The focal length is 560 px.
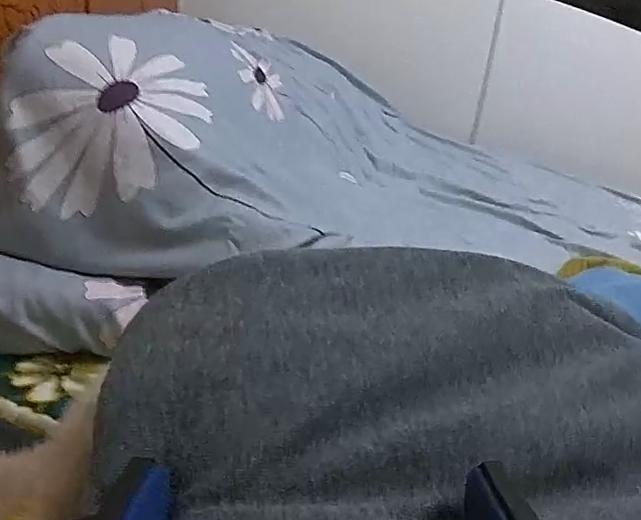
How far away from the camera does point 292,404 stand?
0.117m

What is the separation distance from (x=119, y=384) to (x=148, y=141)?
39.1cm

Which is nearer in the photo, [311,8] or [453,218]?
[453,218]

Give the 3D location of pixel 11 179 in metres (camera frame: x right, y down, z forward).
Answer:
(-0.278, -0.079, 0.446)

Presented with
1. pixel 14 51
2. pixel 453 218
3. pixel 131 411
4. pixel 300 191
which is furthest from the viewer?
pixel 453 218

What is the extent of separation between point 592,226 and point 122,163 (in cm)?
91.0

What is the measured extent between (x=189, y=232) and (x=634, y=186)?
5.996 ft

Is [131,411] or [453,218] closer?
[131,411]

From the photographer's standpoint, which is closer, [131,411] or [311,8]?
[131,411]

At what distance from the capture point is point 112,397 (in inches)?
4.59

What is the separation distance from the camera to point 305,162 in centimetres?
78.2

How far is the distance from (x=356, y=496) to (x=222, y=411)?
0.112ft

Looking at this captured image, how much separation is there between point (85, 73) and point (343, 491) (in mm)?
470

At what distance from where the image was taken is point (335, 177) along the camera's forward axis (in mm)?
877

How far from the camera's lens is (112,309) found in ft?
1.481

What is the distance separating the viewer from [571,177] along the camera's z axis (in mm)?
1374

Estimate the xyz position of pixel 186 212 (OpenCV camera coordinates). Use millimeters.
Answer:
(-116, -43, 475)

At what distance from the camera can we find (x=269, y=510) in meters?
0.104

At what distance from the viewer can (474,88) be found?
5.504 ft

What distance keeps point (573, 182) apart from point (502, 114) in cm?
46.4

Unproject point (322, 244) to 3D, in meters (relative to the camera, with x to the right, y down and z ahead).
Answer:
(0.002, -0.014, 0.506)

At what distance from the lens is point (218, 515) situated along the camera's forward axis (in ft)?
0.332

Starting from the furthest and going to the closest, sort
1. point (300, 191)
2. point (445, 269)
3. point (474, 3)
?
point (474, 3) → point (300, 191) → point (445, 269)
